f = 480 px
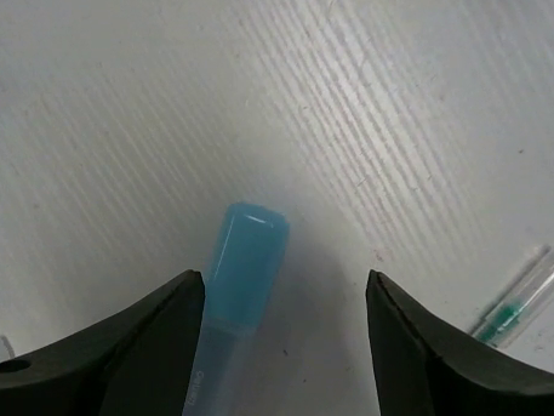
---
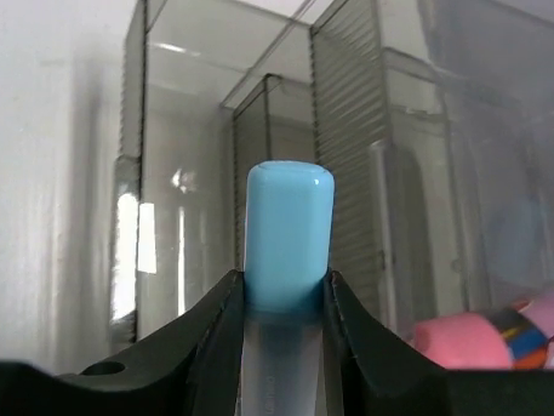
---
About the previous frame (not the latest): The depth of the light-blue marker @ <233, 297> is 16.9cm.
